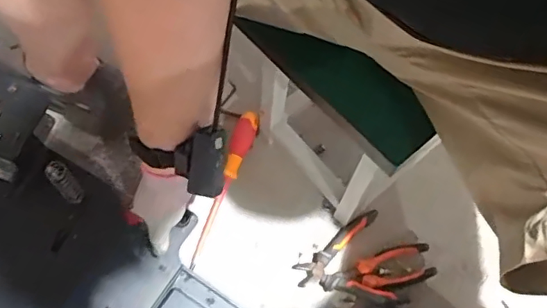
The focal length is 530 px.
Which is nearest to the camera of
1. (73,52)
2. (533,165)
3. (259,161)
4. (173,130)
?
(533,165)

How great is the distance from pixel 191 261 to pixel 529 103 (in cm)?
50.5

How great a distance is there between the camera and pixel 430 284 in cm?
73.0

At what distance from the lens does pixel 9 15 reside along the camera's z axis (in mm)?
531

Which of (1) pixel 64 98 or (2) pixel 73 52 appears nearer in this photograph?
(2) pixel 73 52

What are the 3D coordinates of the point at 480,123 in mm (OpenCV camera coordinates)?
(169, -25, 430)

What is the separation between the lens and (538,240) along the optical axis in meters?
0.38

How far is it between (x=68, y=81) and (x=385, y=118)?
0.46m

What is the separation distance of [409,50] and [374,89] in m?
0.06

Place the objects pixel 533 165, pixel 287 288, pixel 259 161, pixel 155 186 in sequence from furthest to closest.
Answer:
pixel 259 161 > pixel 287 288 > pixel 155 186 > pixel 533 165

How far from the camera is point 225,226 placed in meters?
0.75

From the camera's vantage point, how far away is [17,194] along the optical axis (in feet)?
2.40

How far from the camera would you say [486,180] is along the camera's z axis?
44.0 cm

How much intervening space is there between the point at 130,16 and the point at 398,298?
0.53 m

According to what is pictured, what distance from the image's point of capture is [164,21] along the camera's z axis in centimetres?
39.1

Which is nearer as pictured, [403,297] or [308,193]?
[403,297]

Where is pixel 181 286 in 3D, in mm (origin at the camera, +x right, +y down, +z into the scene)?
(-119, 171, 678)

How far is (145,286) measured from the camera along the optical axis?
26.41 inches

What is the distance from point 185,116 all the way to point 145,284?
0.27 metres

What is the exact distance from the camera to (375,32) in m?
0.44

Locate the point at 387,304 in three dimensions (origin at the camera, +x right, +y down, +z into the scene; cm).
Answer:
(15.5, 20.4, 71.5)

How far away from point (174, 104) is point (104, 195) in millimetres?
316

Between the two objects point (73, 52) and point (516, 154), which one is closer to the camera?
point (516, 154)
